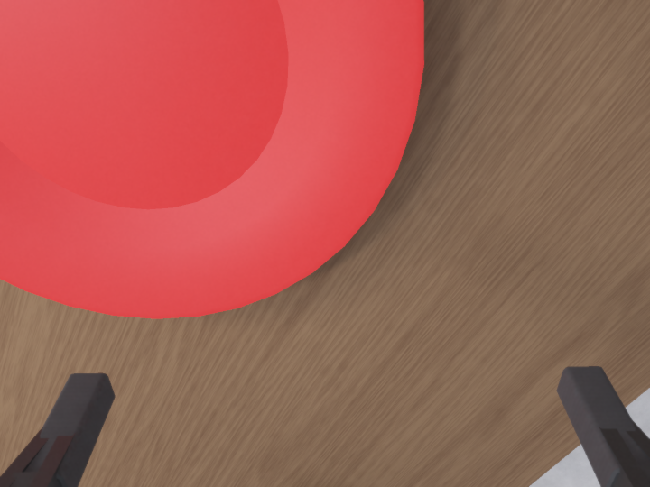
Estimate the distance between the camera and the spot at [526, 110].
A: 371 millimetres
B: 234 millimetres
B: 234 millimetres
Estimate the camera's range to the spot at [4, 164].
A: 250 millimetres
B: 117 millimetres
A: 250 millimetres
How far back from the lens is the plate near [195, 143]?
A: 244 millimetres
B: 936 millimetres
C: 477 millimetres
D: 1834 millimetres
A: 244 millimetres
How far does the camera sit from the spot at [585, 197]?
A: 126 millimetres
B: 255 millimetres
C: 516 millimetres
B: 255 millimetres
